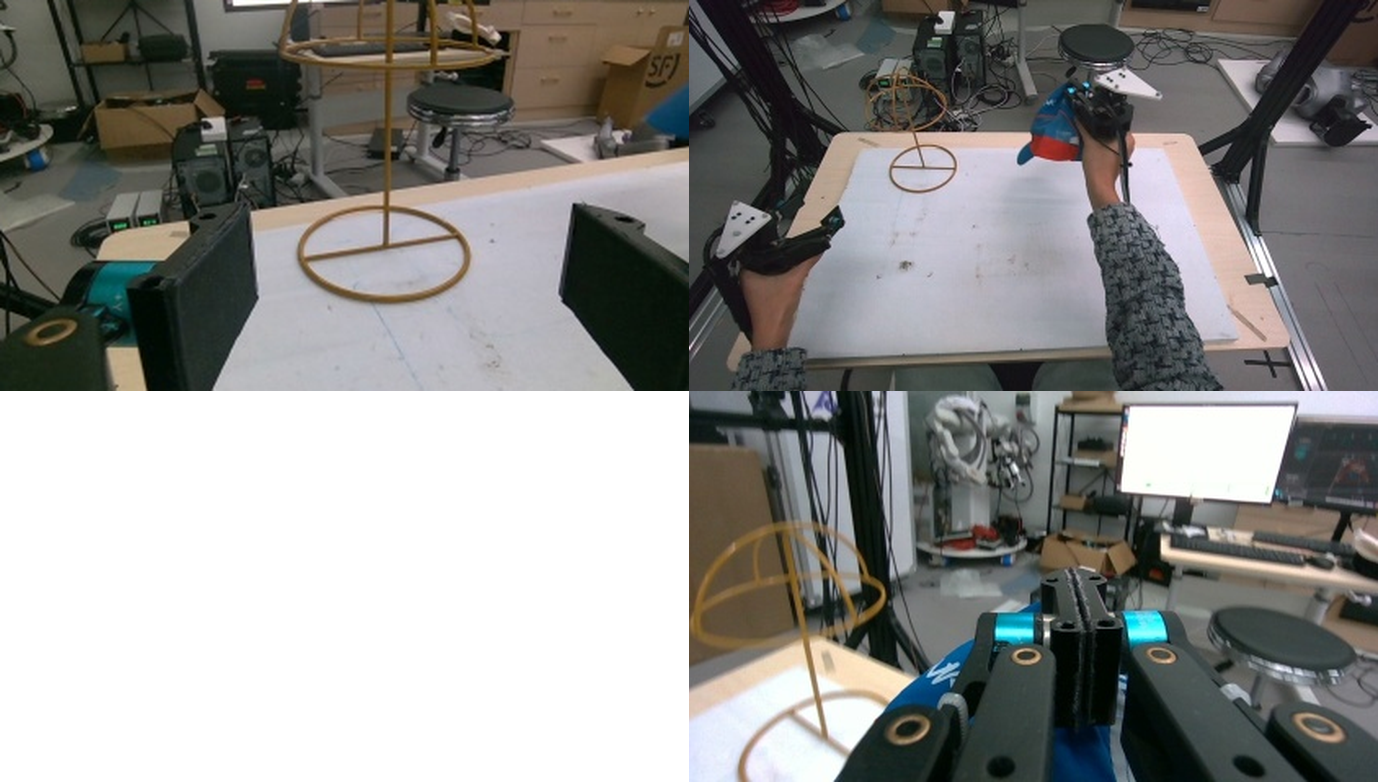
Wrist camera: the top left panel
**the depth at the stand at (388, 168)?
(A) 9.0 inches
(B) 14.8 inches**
(B)

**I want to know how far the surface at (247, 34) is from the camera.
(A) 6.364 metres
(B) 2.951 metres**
(B)

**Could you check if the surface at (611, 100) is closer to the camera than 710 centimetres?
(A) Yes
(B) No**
(A)

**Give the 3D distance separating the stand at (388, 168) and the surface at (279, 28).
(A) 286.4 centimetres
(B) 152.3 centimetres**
(A)

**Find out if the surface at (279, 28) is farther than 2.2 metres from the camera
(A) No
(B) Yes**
(B)

